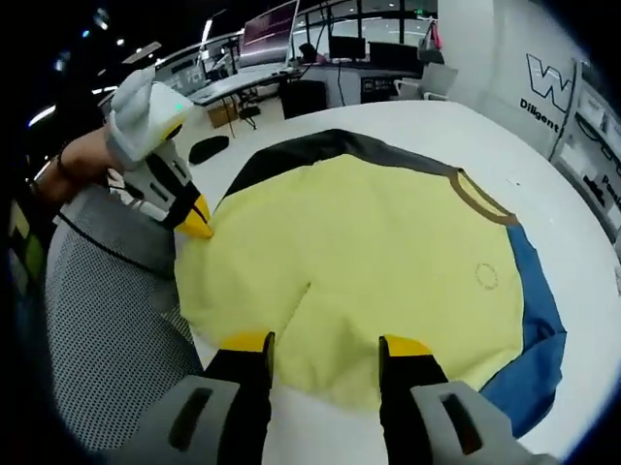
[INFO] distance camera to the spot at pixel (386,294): 17.1 cm
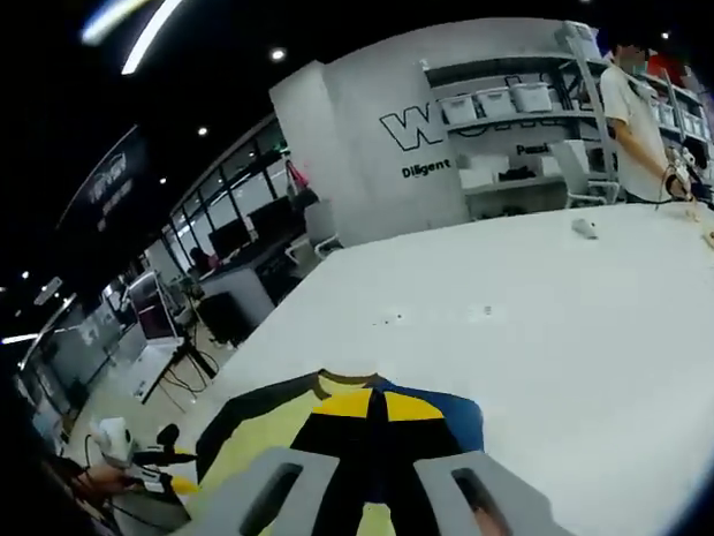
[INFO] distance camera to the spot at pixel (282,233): 274.9 cm
